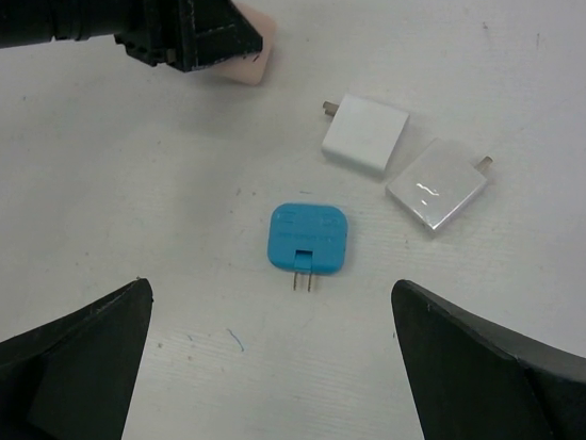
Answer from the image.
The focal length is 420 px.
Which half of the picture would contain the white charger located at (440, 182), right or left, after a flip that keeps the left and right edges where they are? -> right
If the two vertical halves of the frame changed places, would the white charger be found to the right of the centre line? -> no
